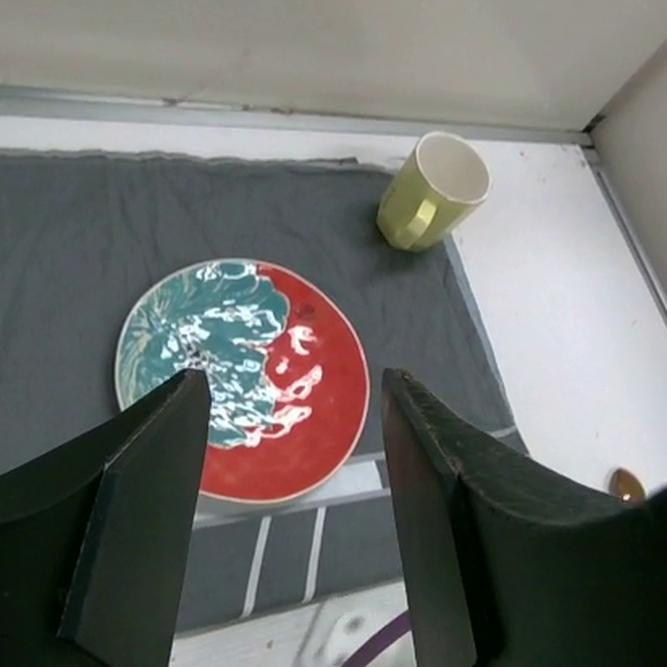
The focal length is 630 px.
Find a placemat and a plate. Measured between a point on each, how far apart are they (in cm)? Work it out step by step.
Placemat: at (15, 262), depth ~ 51.4 cm
Plate: at (281, 357), depth ~ 55.8 cm
Offset in the image plane ~ 23.0 cm
Depth offset = 55.8 - 51.4 = 4.4 cm
Distance = sqrt(offset in the image plane**2 + depth offset**2) = sqrt(23.0**2 + 4.4**2) = 23.4 cm
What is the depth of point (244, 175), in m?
0.635
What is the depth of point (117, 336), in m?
0.515
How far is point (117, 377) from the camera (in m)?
0.486
